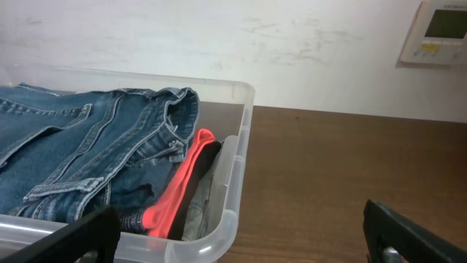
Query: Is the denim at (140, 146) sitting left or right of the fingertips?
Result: left
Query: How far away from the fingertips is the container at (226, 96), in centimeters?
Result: 27.7 centimeters
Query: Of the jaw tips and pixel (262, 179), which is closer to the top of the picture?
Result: pixel (262, 179)
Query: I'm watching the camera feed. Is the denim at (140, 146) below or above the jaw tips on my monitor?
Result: above
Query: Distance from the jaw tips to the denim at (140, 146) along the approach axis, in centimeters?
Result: 12.8 centimeters
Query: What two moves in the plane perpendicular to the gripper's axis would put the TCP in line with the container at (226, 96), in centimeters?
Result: 0.9 centimeters to the left / 3.0 centimeters down
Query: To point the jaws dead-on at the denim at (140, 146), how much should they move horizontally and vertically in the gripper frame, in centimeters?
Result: 8.8 centimeters to the left / 3.7 centimeters down
